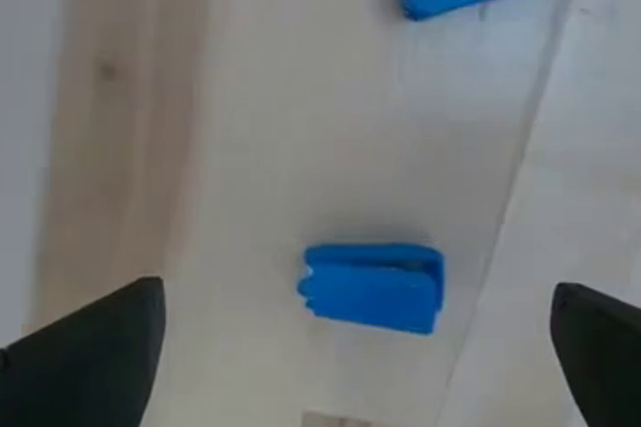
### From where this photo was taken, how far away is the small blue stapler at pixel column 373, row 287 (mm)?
155 mm

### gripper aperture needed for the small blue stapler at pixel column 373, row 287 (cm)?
2.4 cm

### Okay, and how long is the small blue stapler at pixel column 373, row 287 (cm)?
3.9 cm

